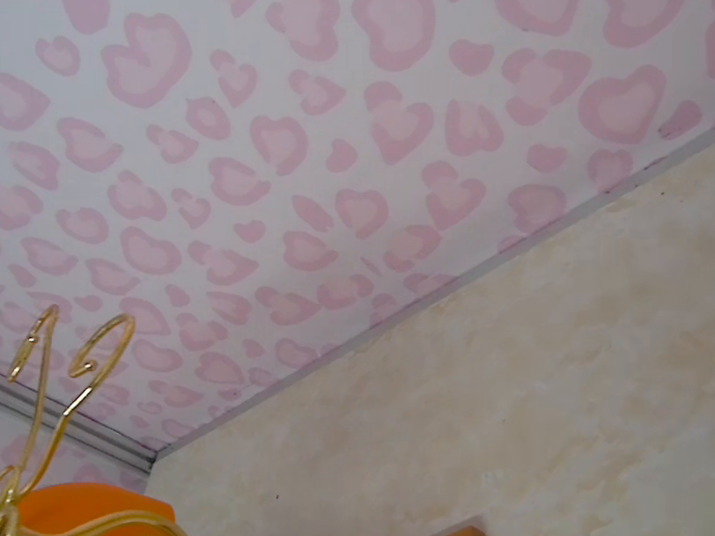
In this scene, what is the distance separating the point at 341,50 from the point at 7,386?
0.737 meters

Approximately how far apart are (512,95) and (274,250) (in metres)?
0.310

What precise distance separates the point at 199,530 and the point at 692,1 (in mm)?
763

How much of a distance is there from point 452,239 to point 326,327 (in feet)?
0.698

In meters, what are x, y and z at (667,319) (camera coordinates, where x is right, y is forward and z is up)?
(0.239, 0.450, -0.038)

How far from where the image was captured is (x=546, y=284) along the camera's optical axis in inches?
22.03

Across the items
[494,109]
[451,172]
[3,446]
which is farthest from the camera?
[3,446]

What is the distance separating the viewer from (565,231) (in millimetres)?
580

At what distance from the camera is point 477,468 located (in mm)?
503

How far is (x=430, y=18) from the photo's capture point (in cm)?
50.0

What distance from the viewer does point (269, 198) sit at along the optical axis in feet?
2.102

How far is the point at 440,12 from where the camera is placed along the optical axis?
1.621ft

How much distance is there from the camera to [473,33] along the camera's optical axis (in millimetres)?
503

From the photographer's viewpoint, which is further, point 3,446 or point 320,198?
point 3,446

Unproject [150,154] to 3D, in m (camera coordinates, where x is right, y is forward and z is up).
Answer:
(-0.213, 0.619, 0.109)

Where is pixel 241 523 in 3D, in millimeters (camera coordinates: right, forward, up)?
(-139, 707, -288)

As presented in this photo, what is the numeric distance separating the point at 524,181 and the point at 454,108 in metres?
0.106

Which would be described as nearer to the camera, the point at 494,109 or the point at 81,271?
the point at 494,109

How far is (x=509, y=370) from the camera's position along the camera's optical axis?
21.11 inches

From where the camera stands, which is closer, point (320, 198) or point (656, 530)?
point (656, 530)

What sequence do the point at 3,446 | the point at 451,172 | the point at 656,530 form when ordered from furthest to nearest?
the point at 3,446
the point at 451,172
the point at 656,530

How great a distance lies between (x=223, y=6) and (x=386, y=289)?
342 millimetres

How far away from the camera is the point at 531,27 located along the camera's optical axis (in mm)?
495
